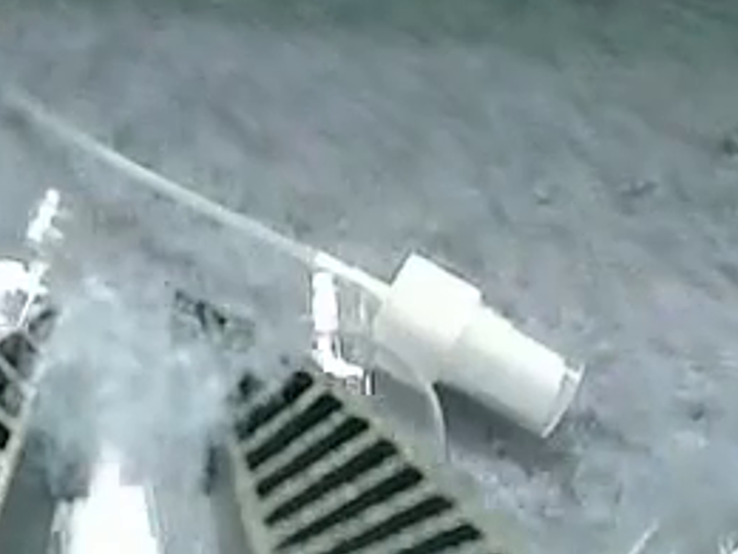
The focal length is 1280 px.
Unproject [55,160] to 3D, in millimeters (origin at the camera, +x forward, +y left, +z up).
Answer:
(295, 73, 27)

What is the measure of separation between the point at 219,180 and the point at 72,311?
0.597ft

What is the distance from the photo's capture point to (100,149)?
29.9cm

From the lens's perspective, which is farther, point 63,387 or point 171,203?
point 171,203

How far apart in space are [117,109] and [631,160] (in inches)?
5.01

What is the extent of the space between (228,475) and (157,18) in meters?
0.24

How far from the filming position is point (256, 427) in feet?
0.38

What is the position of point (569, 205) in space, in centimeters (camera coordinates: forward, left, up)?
(31.5, -4.7, 1.7)

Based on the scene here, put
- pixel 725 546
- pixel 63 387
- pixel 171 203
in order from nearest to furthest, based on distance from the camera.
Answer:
pixel 63 387
pixel 725 546
pixel 171 203

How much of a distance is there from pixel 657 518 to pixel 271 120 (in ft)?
0.41

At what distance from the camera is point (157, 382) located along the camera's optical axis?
11.6cm

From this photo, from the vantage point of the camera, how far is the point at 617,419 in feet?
0.91

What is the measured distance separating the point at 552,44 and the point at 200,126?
104mm

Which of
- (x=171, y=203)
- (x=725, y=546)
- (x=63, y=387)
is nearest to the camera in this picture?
(x=63, y=387)

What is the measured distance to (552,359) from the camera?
0.27 meters

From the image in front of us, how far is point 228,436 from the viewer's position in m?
0.11

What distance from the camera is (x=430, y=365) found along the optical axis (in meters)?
0.27

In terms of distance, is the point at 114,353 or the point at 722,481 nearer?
the point at 114,353

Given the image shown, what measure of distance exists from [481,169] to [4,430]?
8.57 inches

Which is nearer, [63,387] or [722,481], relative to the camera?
[63,387]

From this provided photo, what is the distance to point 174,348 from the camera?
11.8 centimetres

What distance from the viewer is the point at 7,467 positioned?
107mm

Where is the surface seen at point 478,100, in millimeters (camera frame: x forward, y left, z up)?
(334, -28, 45)
